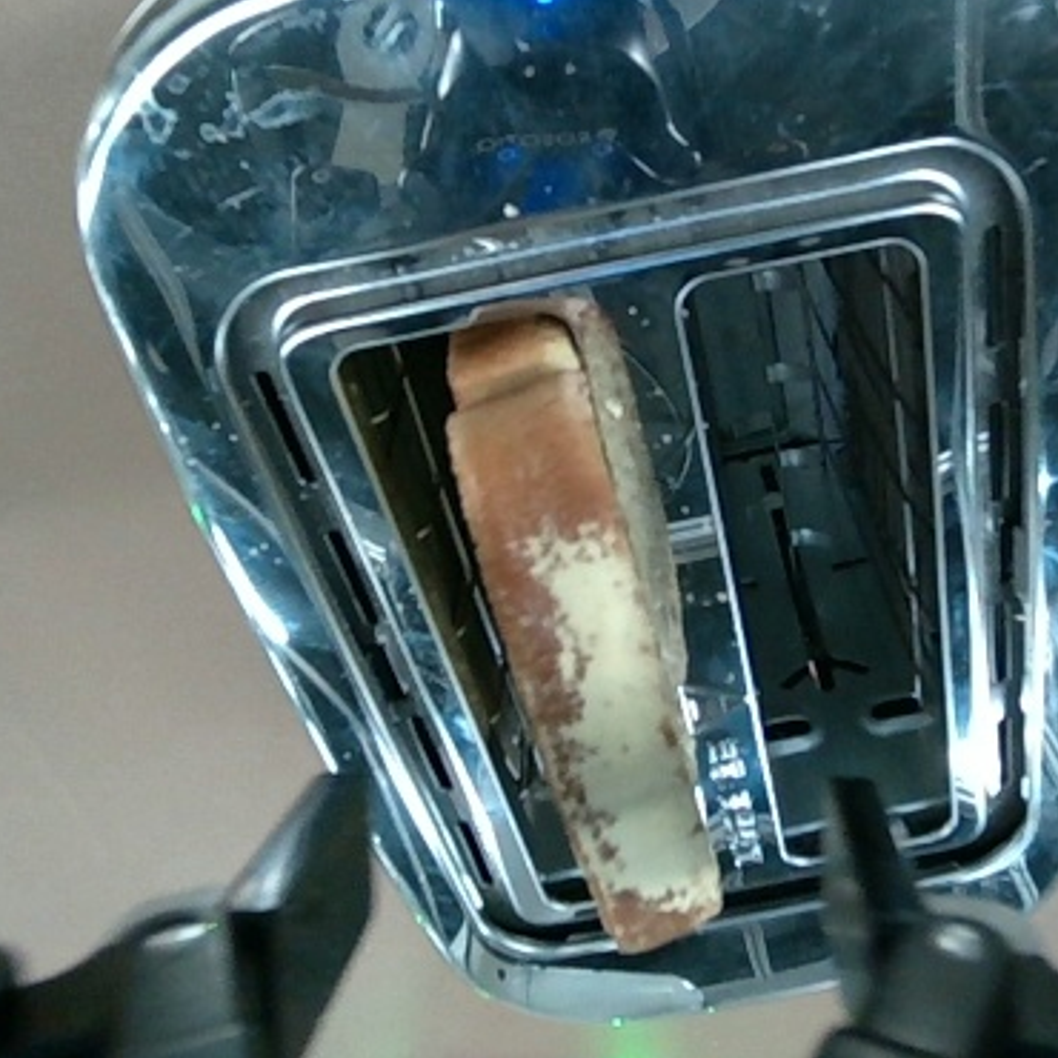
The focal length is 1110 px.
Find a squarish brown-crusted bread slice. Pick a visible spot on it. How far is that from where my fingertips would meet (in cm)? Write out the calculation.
Where the fingertips would meet: pixel (606, 828), depth ≈ 16.4 cm
Squarish brown-crusted bread slice: pixel (581, 607), depth ≈ 14.6 cm
Forward = object depth - fingertip depth = 14.6 - 16.4 = -1.8 cm
Right of the fingertips ≈ -0.2 cm
Down from the fingertips ≈ -3.6 cm
Distance = √(forward² + right² + down²) = √((-1.8)² + (-0.2)² + (-3.6)²) = 4.0 cm
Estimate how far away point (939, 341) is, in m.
0.172
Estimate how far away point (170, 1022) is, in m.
0.100
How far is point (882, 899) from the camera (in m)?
0.123
